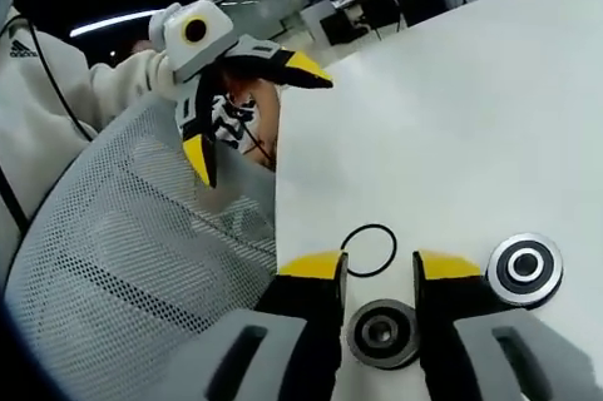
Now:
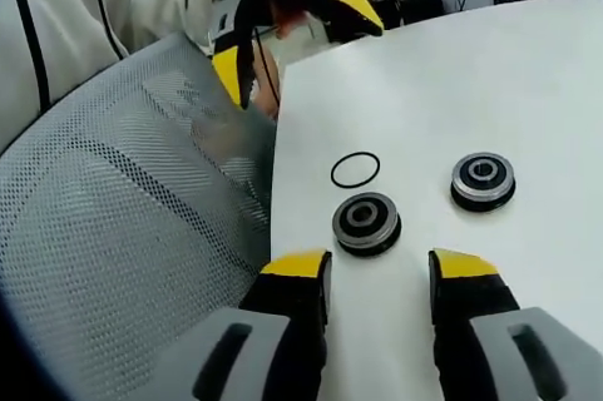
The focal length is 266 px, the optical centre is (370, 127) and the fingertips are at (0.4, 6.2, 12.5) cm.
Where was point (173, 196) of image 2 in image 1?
[171, 307]
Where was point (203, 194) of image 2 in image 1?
[203, 294]
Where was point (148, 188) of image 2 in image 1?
[143, 305]
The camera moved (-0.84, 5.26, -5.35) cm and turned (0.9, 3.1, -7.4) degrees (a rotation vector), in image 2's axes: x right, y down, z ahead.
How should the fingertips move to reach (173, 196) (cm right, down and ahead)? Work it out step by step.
Same point in image 1: (171, 307)
Lens distortion: too large to triangulate
Depth ≈ 15.3 cm
Right of the camera ≈ -14.6 cm
Down from the camera ≈ 5.1 cm
Offset = (right, down, depth) - fingertips = (-14.6, 5.1, 15.3) - (0.4, 6.2, 12.5) = (-15.0, -1.1, 2.8) cm
Between the fingers? no
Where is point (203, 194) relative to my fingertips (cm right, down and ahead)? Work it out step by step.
Same point in image 1: (203, 294)
Lens distortion: too large to triangulate
Depth ≈ 18.4 cm
Right of the camera ≈ -13.8 cm
Down from the camera ≈ 5.6 cm
Offset = (right, down, depth) - fingertips = (-13.8, 5.6, 18.4) - (0.4, 6.2, 12.5) = (-14.2, -0.6, 5.9) cm
Between the fingers? no
